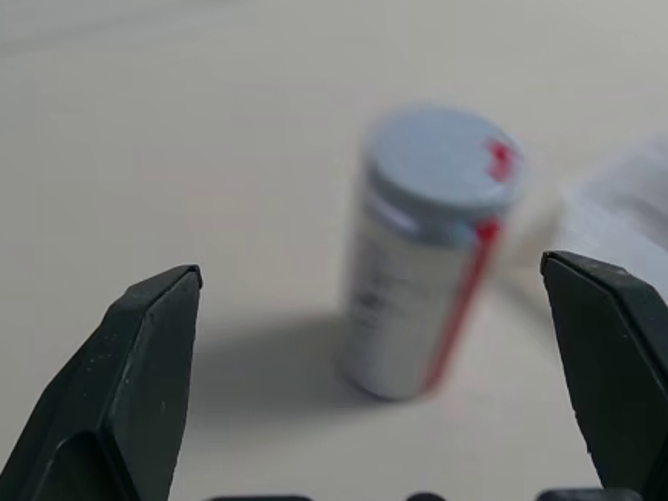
Comparing point (217, 57) with point (75, 269), the nearer to the camera is point (75, 269).
From where the picture was taken, point (356, 344) is about 24.0 centimetres away.
From the camera's viewpoint, the closer of point (162, 72) and point (158, 477) is point (158, 477).
The distance from the camera to point (187, 16) is 48.7 centimetres.
